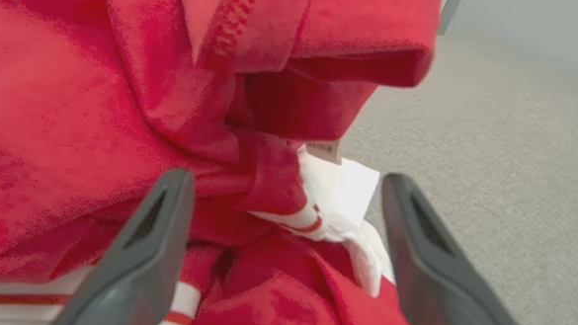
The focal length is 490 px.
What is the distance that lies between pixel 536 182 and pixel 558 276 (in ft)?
0.407

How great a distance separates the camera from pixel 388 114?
1.467ft

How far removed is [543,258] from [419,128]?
0.156m

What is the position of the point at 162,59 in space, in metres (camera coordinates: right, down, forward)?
(-0.037, -0.030, 0.140)

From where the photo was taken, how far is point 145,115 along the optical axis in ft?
0.446

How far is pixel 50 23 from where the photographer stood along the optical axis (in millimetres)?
146

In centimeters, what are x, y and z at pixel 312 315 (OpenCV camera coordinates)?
(0.7, 4.5, 14.3)

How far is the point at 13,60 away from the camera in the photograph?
0.135 metres

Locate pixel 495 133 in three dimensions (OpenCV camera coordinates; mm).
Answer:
(208, -29, 486)

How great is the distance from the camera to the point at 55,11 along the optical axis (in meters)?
0.145

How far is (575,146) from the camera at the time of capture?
0.527m

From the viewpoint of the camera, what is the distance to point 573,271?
0.336 m

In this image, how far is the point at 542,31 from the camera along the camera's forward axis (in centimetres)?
103.2

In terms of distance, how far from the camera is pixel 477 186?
388mm
